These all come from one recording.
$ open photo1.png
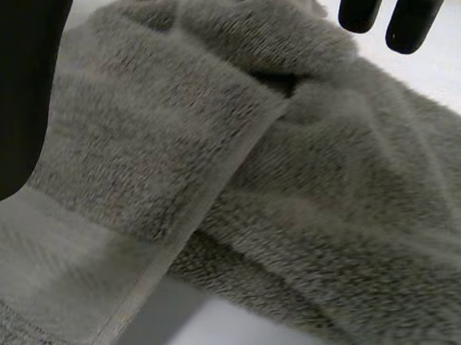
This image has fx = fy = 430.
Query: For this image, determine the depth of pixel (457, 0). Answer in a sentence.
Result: The distance between the camera and pixel (457, 0) comes out to 57.8 cm.
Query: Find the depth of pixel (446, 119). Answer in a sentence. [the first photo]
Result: Seen from the camera, pixel (446, 119) lies at a depth of 24.3 cm.
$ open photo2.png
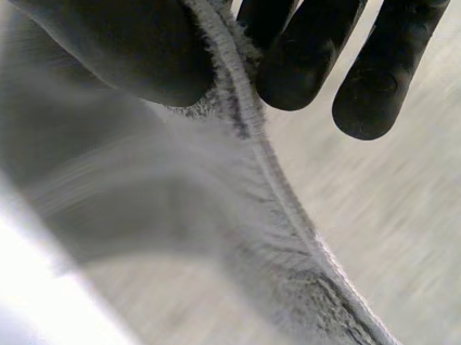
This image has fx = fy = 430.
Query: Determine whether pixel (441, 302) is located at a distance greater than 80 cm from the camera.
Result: nope
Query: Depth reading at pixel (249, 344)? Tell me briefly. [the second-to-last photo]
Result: In camera coordinates, pixel (249, 344) has a depth of 17.1 cm.
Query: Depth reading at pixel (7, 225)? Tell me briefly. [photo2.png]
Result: The camera is separated from pixel (7, 225) by 62.4 cm.
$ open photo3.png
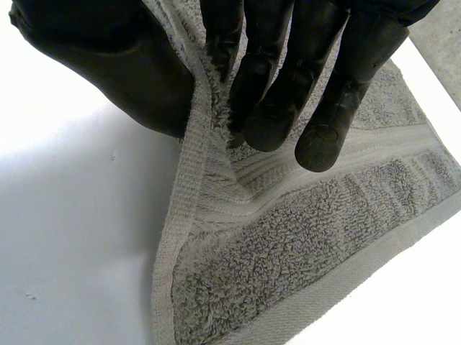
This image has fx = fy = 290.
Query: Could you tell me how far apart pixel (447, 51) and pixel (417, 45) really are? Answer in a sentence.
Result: The real-world distance between pixel (447, 51) and pixel (417, 45) is approximately 5.5 cm.
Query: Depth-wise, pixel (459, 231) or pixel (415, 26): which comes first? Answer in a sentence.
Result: Looking at pixel (459, 231) and pixel (415, 26), the camera sits closer to pixel (459, 231).
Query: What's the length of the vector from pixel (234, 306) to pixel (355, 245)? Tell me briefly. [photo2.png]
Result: The distance of pixel (234, 306) from pixel (355, 245) is about 18.2 cm.
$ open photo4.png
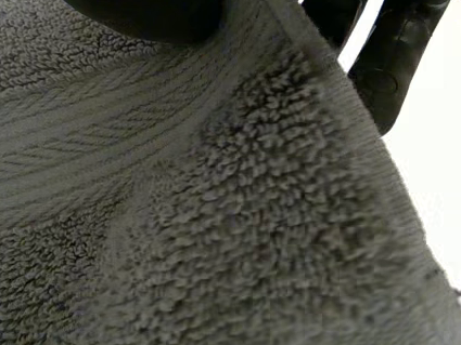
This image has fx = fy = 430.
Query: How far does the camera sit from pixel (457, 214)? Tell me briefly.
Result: The distance between the lens and pixel (457, 214) is 39.8 cm.
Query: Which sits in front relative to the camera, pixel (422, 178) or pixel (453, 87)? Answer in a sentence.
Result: Comparing pixel (422, 178) with pixel (453, 87), the nearer to the camera is pixel (422, 178).
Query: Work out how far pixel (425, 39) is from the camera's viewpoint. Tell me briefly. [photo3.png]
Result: In camera coordinates, pixel (425, 39) has a depth of 55.3 cm.
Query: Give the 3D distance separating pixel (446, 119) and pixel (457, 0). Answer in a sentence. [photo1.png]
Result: Pixel (457, 0) lies at a distance from pixel (446, 119) of about 44.1 cm.
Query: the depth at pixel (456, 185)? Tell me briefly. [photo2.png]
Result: The scene depth at pixel (456, 185) is 54.1 cm.
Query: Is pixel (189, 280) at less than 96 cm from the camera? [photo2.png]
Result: yep
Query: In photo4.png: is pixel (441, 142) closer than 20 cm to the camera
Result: nope
